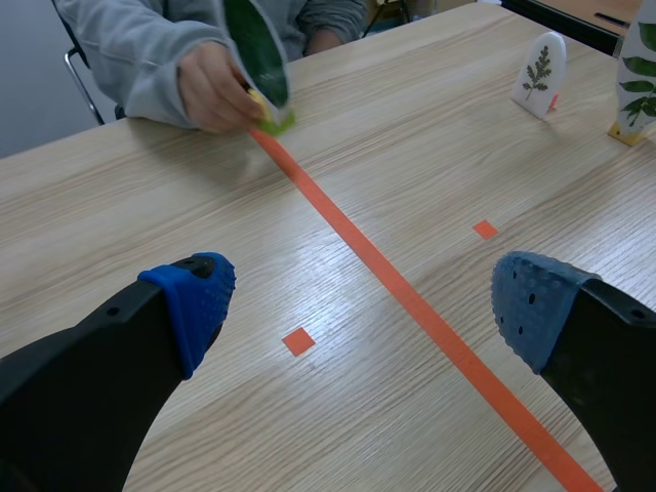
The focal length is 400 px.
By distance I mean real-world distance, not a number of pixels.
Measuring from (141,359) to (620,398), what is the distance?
9.7 cm

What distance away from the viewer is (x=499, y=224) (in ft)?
1.339

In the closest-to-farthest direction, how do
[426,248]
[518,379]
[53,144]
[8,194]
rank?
[518,379] → [426,248] → [8,194] → [53,144]

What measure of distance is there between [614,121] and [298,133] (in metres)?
0.406

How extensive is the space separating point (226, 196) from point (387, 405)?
0.270m

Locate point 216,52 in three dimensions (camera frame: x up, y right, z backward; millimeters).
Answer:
(196, -111, -386)

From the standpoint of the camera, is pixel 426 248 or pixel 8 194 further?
pixel 8 194

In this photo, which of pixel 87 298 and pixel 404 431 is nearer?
pixel 404 431

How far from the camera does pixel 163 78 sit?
1.366 feet

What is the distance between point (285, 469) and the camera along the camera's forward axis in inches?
10.80

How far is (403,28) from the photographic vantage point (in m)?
0.670

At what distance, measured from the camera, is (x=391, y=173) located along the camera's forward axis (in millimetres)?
455

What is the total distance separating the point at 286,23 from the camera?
719 millimetres

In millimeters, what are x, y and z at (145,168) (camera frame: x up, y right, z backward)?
(99, -214, -460)

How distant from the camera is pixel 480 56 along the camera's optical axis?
0.613 metres

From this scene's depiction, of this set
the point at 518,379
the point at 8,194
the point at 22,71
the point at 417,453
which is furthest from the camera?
the point at 22,71

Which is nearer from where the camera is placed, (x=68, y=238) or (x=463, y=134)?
(x=68, y=238)

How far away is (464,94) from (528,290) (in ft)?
1.713

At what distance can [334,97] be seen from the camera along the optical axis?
0.547 metres

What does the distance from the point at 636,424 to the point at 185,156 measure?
483mm

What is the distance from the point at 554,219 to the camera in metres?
0.412

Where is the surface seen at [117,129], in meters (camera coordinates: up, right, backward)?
(0.159, -0.271, -0.505)

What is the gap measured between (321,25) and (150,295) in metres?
0.805
